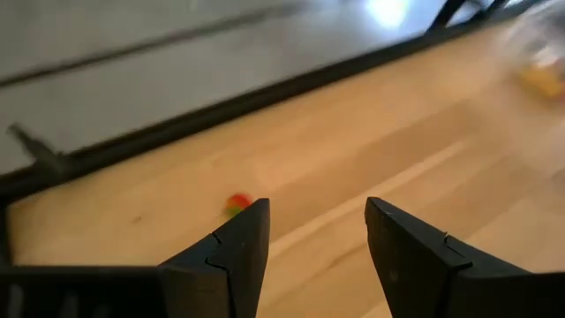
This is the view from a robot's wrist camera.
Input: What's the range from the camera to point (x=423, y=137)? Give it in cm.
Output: 36.4 centimeters
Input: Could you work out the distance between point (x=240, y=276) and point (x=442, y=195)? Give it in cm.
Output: 32.1 centimeters
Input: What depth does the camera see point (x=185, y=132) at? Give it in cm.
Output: 31.1 centimeters
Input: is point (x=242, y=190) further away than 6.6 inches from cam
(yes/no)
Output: yes
